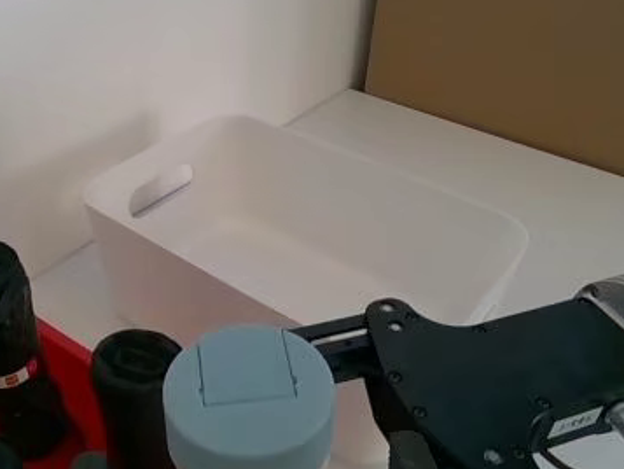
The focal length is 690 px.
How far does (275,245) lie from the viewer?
65.7cm

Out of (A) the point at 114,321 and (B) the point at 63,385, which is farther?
(A) the point at 114,321

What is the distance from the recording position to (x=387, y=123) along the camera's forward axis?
89.4cm

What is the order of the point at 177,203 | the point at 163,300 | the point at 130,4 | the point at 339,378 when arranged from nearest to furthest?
the point at 339,378 → the point at 163,300 → the point at 130,4 → the point at 177,203

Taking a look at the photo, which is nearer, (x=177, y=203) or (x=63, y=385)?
(x=63, y=385)

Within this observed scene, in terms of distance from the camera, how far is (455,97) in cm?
89.5

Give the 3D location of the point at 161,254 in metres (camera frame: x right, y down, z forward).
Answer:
(-0.105, 0.014, 0.471)

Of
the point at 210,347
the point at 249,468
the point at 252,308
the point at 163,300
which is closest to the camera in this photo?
the point at 249,468

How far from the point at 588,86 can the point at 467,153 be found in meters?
0.14

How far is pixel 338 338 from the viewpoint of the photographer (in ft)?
0.87

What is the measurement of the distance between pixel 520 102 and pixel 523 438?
690 millimetres

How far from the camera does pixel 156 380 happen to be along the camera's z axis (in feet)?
1.03

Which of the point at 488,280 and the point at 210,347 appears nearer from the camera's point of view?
the point at 210,347

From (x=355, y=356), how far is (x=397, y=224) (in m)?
0.34

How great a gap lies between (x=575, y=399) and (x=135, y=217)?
428 millimetres

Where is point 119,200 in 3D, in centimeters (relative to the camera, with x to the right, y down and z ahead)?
(-15.9, -2.8, 55.5)

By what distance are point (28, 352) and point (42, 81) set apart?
24.2cm

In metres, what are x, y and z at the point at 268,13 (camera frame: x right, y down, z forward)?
(-0.049, -0.241, 0.752)

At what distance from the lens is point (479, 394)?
24.0 cm

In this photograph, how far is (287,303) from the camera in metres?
0.60

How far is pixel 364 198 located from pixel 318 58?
1.133ft

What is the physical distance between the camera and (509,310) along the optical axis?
2.052ft

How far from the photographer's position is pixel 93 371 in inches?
12.44
